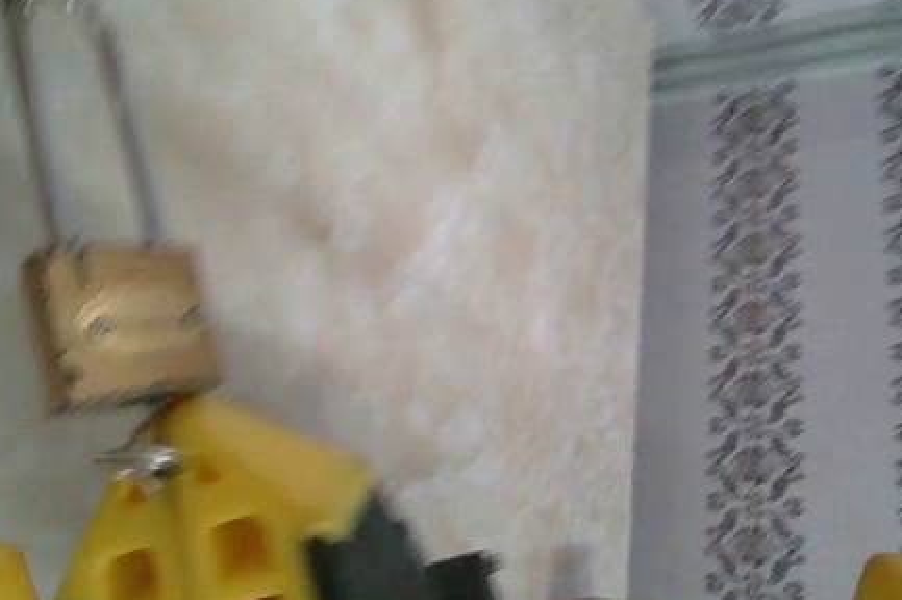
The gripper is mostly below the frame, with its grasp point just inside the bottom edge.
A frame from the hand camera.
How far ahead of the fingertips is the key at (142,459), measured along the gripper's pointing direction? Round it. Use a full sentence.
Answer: The axial distance from the jaws to the key at (142,459) is 4 cm.
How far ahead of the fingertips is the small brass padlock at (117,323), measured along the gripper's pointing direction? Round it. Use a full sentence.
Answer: The axial distance from the jaws to the small brass padlock at (117,323) is 5 cm.
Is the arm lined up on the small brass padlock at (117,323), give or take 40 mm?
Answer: No.
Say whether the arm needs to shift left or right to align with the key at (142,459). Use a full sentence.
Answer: Horizontally, the key at (142,459) is offset from the gripper to the left.
